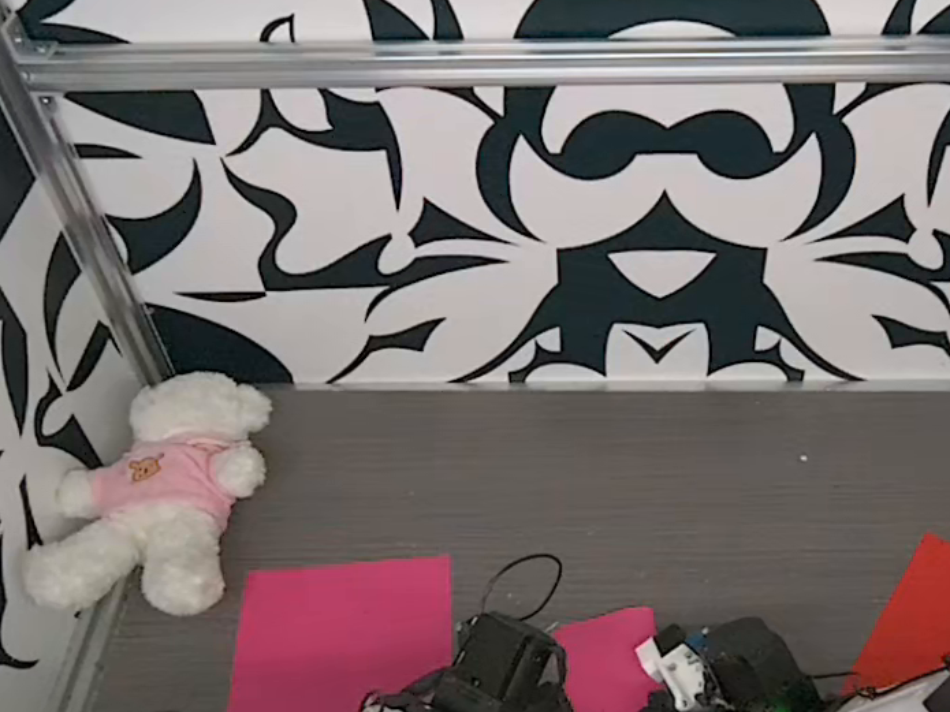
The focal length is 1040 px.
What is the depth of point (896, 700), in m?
0.670
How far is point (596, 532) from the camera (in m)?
1.096
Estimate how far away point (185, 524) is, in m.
0.995
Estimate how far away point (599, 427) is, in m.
1.261
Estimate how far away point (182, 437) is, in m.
1.064
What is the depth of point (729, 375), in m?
1.263
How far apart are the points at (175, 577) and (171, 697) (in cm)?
12.2
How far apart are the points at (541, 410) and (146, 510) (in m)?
0.457
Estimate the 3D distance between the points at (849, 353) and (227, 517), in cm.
73.0
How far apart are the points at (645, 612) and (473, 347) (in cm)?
41.4
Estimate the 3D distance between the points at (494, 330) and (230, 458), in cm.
33.6
